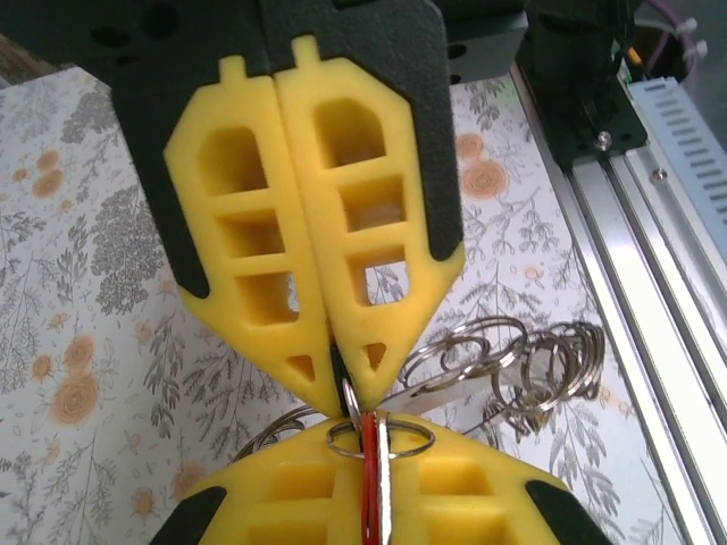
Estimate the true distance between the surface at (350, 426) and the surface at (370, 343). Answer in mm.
17 mm

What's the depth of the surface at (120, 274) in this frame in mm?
430 mm

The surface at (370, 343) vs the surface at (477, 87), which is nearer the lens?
The surface at (370, 343)

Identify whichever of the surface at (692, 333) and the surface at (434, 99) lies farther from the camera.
The surface at (692, 333)

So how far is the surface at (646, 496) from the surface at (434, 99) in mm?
295 mm

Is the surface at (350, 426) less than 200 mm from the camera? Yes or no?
Yes

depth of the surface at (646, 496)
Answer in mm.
260 mm

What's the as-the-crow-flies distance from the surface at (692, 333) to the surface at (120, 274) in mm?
480 mm

